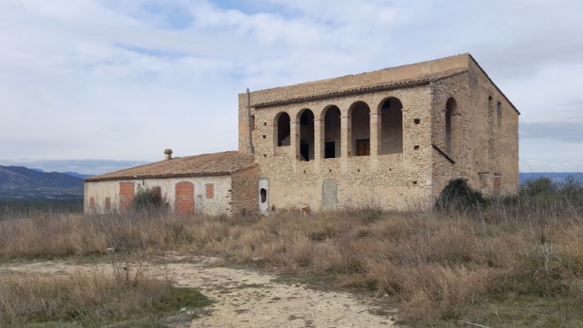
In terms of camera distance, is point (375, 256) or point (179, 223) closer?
point (375, 256)

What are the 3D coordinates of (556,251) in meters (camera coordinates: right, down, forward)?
(4.20, 1.39, 6.68)

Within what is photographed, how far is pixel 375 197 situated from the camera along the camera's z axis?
55.8 ft

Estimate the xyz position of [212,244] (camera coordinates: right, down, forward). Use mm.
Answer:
(-2227, 2272, 12011)

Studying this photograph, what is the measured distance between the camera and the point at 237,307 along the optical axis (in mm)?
6307

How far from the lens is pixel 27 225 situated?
13.4m

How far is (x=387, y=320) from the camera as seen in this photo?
18.1 ft

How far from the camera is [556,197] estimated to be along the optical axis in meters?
12.2

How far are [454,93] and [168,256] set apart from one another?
500 inches

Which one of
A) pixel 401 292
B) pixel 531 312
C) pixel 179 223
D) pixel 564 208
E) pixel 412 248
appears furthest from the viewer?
pixel 179 223

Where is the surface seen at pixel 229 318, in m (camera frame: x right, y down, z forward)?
(-0.84, 2.11, 5.78)

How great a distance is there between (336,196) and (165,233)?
8.02m

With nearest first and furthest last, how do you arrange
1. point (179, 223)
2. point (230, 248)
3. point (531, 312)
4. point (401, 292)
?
1. point (531, 312)
2. point (401, 292)
3. point (230, 248)
4. point (179, 223)

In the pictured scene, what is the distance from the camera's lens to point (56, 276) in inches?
288

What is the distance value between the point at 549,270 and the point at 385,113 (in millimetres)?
14239

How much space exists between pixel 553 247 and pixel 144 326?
638 cm

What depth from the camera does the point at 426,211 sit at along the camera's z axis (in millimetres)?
11738

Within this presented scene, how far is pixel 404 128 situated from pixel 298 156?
18.5 feet

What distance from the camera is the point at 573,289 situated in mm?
5710

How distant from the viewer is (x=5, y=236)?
40.5ft

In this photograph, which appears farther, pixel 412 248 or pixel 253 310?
pixel 412 248

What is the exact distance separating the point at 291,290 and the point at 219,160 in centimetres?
1721

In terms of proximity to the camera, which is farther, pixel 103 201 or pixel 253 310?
pixel 103 201
